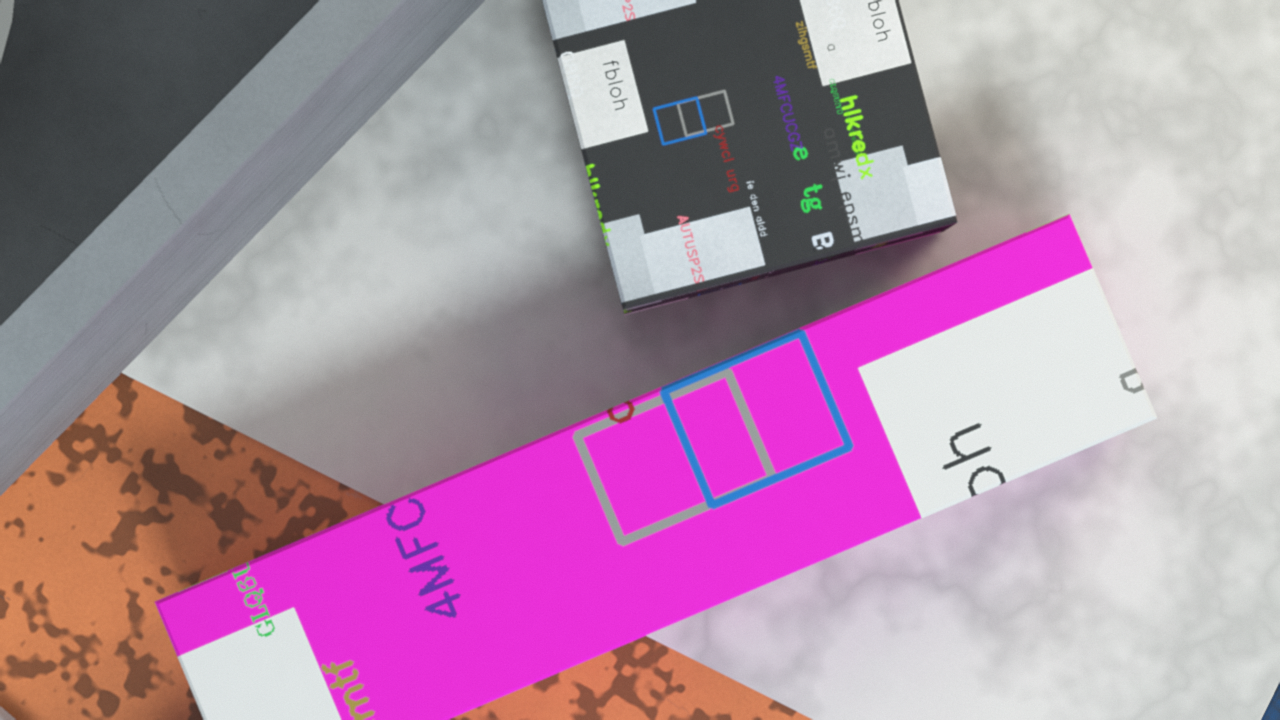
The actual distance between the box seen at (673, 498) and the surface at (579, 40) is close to 0.099 m.
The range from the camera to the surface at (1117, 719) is 0.587 m.
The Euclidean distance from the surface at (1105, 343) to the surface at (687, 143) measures 0.097 m.
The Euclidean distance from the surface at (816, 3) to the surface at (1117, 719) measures 0.171 m.
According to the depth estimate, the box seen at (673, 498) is 0.552 m from the camera.
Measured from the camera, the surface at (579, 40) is 0.562 m away.
